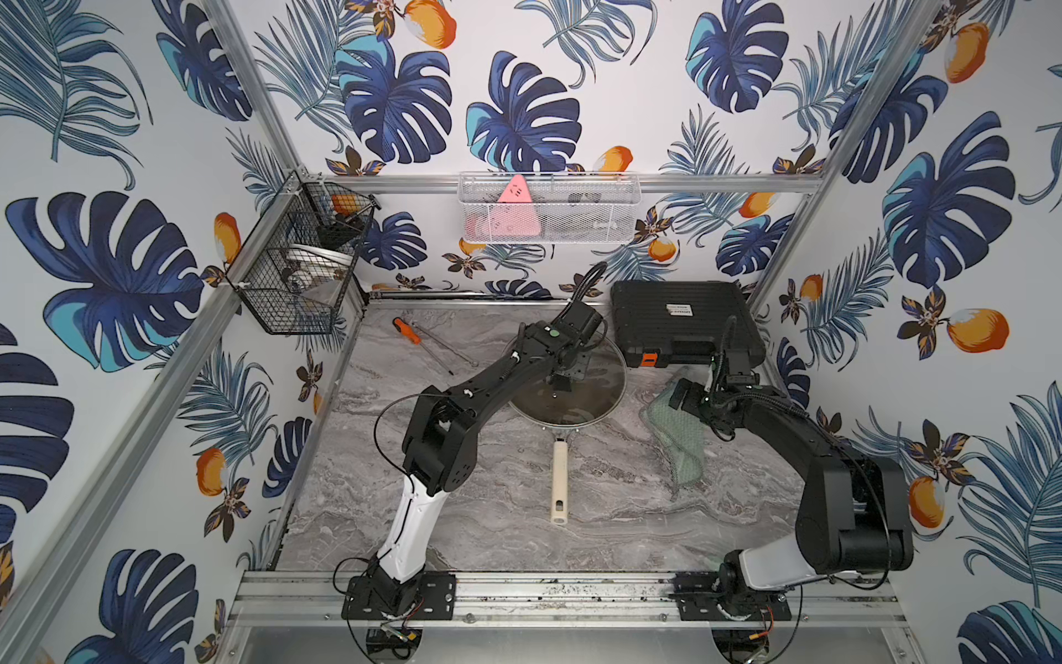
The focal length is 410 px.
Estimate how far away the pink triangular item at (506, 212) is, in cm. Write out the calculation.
Edges: (506, 186), (506, 237)
Actual span ≈ 10.7 cm
Span in the image = 237 − 186 = 51 px
Depth = focal length × actual span ÷ span in the image = 410 × 10.7 ÷ 51 = 86.0 cm
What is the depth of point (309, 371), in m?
1.02
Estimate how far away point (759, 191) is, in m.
1.00
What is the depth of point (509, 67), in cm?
77.8
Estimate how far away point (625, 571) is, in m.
0.80
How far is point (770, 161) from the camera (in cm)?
93.1
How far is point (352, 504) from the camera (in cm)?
87.3
